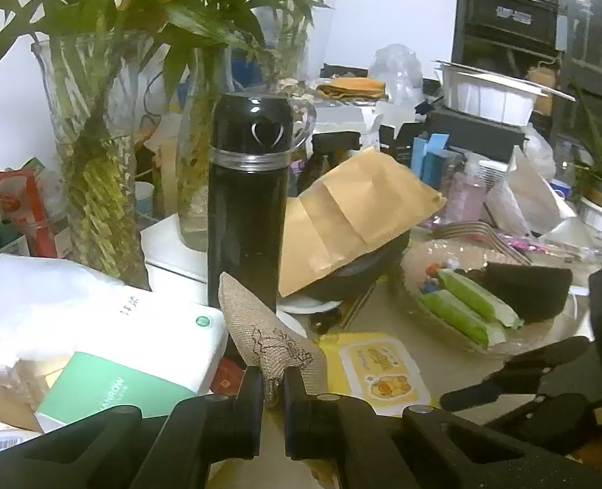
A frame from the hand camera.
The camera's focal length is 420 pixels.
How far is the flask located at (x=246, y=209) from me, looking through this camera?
31.8 cm
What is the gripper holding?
a small burlap pouch
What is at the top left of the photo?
It is a clear glass vase holding green plants.
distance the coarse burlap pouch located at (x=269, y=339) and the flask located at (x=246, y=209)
18.4 cm
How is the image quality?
The image is fairly bright but a bit soft and hazy, with a washed-out background.
